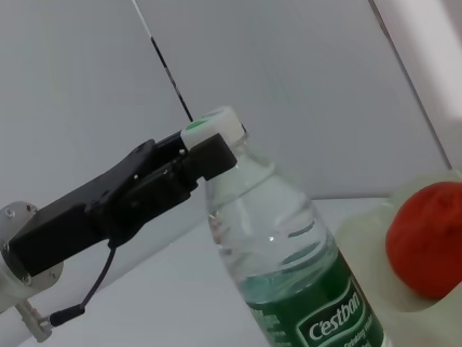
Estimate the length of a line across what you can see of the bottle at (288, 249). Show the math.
True span ≈ 5.9 cm
Opposite edges: (234, 281), (327, 227)
Apparent span = √((327 − 234)² + (281 − 227)²) = 108 px
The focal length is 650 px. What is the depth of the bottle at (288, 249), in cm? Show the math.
Distance from the camera = focal length × true span / apparent span = 650 × 5.9 / 108 = 35.5 cm
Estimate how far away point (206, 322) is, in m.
0.61
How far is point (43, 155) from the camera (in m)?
0.91
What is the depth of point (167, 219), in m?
0.95
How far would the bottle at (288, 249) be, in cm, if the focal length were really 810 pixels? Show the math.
Distance from the camera = focal length × true span / apparent span = 810 × 5.9 / 108 = 44.2 cm
